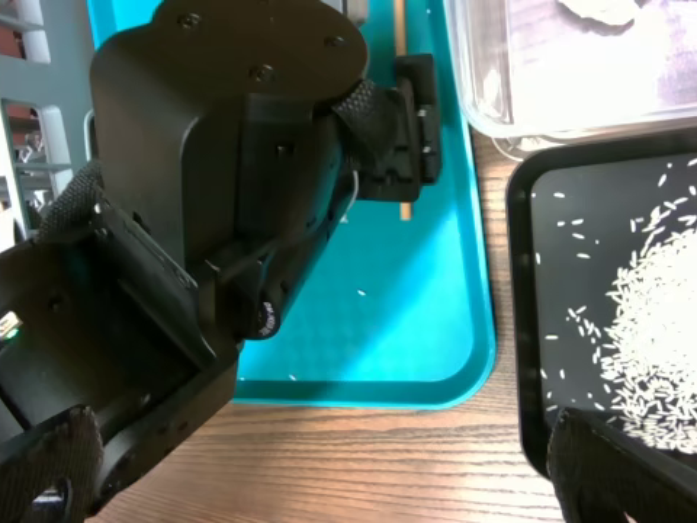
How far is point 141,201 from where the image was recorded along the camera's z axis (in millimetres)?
128

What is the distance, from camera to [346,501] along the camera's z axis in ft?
1.229

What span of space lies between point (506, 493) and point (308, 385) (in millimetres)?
157

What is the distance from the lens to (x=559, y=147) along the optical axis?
277 millimetres

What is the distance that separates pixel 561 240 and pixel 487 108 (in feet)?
0.295

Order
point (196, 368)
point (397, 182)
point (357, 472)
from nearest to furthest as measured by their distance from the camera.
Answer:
point (196, 368), point (397, 182), point (357, 472)

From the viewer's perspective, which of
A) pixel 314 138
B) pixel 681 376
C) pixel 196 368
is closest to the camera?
pixel 314 138

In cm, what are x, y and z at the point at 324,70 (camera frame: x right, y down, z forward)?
(-0.6, -4.8, 11.9)

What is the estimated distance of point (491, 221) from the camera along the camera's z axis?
29.8 centimetres

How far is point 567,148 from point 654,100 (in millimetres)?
46

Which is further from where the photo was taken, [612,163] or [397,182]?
[612,163]

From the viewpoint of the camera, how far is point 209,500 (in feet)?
1.434

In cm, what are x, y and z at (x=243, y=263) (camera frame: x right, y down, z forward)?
(-3.2, 0.1, 14.3)

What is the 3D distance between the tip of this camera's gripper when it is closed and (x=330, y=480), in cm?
31.7

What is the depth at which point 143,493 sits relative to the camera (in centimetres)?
47.6

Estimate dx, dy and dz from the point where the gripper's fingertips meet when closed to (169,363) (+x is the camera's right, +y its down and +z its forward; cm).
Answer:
(-5.1, -0.2, 4.9)

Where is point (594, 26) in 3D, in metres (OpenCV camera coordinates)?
(0.134, -0.128, 0.263)

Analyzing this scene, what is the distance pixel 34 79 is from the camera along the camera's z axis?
35.8cm

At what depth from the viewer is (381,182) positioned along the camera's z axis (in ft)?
0.816

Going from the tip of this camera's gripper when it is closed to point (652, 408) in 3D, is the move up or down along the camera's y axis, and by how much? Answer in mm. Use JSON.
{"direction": "down", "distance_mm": 50}

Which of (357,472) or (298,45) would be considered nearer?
(298,45)

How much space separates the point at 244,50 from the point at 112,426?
106mm

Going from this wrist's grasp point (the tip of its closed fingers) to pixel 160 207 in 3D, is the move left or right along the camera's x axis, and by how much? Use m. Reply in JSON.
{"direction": "left", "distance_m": 0.045}

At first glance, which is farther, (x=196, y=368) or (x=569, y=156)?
(x=569, y=156)

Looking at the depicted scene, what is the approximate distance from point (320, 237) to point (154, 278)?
70 mm

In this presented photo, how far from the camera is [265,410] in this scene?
0.397m

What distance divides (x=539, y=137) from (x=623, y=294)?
10.2 centimetres
